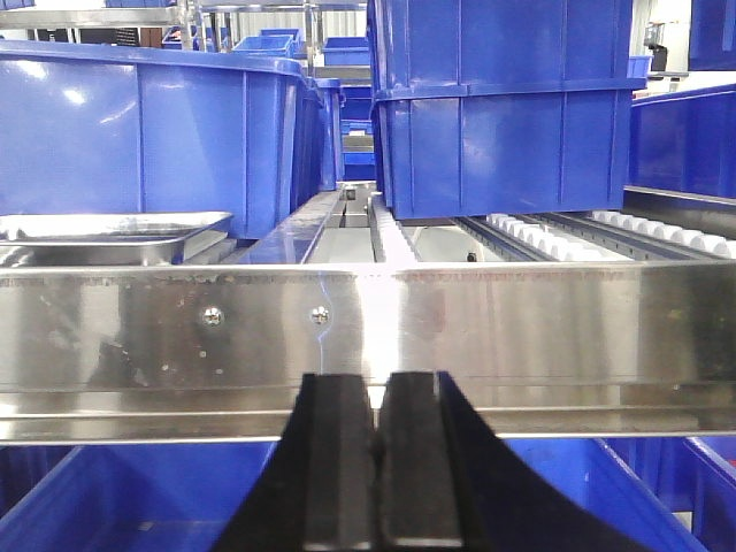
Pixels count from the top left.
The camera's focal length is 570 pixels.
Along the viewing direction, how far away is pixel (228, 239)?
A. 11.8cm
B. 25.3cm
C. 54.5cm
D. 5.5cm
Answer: C.
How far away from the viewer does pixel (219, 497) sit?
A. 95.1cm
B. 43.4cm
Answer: A.
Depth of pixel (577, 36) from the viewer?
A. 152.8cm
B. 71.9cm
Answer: B.
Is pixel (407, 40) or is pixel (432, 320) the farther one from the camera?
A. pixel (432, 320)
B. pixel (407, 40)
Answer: B.
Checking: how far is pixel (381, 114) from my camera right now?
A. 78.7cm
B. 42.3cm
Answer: A.
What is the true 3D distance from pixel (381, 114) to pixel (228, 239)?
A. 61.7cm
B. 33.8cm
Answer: B.
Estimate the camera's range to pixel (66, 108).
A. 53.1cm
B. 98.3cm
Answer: A.
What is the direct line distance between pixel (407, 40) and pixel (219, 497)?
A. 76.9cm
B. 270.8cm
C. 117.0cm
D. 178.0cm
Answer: A.
